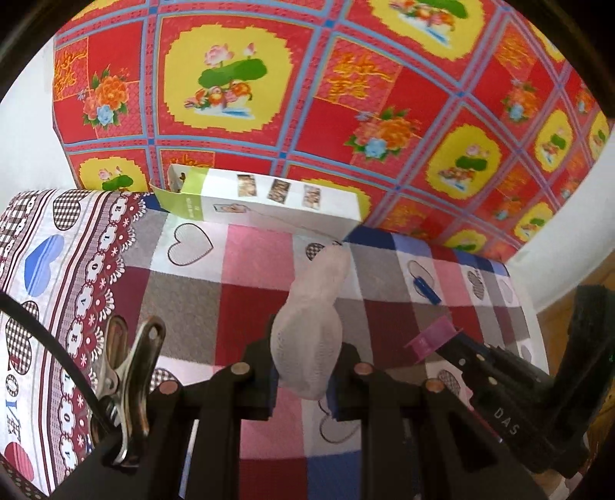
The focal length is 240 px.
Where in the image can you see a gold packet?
Not in the image.
